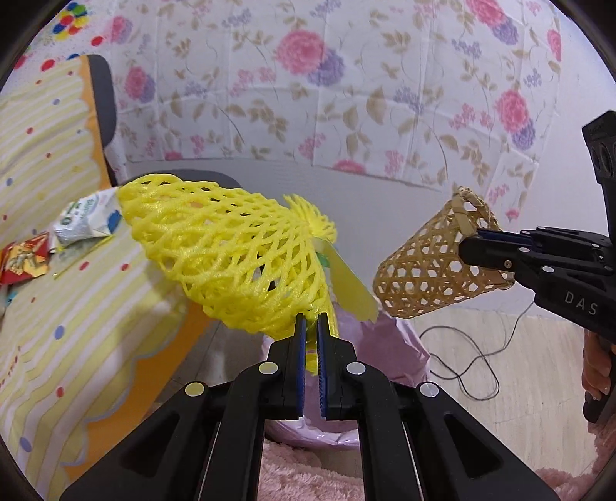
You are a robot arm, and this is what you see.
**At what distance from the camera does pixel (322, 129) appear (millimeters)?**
464 mm

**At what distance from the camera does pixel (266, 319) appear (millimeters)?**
105 mm

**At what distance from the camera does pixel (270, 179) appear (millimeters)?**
573 mm

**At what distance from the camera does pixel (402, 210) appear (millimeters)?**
559 mm

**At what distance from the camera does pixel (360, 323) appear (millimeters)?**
459 mm

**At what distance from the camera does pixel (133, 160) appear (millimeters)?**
580 mm

